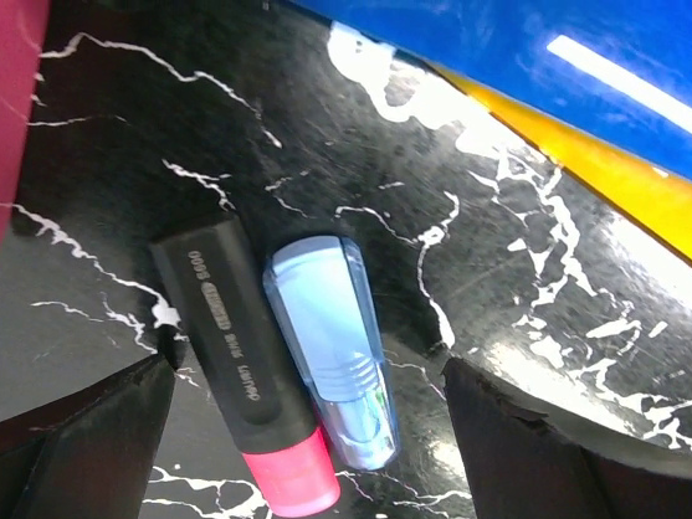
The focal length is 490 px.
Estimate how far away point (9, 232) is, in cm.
12.8
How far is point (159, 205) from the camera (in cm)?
12.7
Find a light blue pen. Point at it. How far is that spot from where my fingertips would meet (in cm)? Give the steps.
Where the fingertips would meet: at (306, 365), depth ≈ 14.9 cm
Light blue pen: at (314, 278), depth ≈ 12.5 cm
Forward = object depth - fingertip depth = 12.5 - 14.9 = -2.4 cm
Right of the fingertips ≈ 0.3 cm
Down from the fingertips ≈ -2.5 cm
Distance = √(forward² + right² + down²) = √((-2.4)² + 0.3² + (-2.5)²) = 3.5 cm
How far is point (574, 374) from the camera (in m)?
0.164
